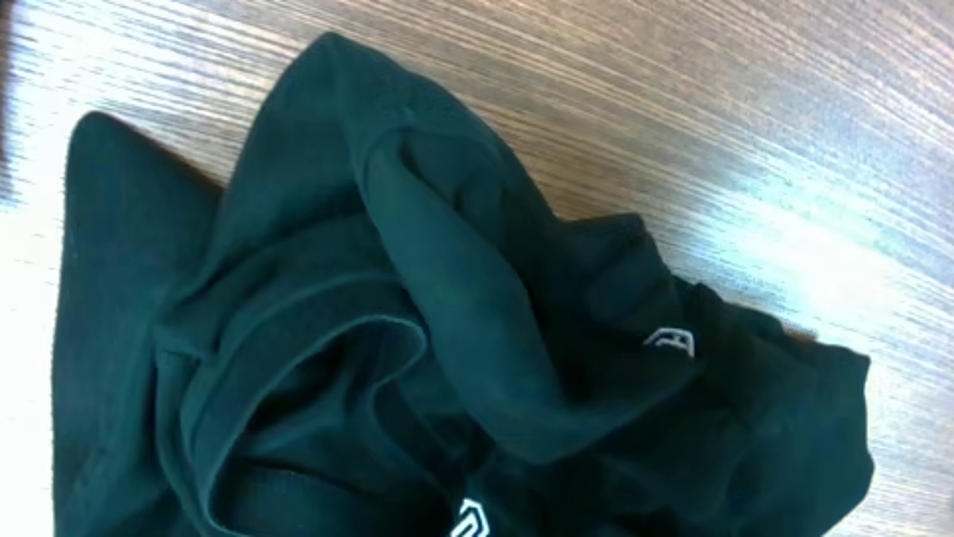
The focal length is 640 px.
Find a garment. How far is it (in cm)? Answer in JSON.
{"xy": [410, 376], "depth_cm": 20.5}
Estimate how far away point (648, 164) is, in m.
0.25
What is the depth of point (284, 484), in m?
0.20
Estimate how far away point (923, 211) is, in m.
0.31
